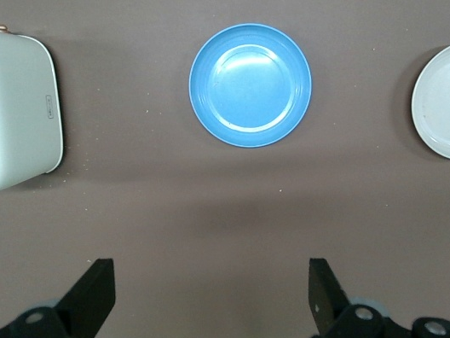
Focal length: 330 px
Are both of these false from the camera's view: 'the white toaster is left of the gripper' and 'the gripper is right of the white toaster'?
no

With pixel x increasing to the right, is the white toaster's x-coordinate minus the image centre's x positive or negative?
negative

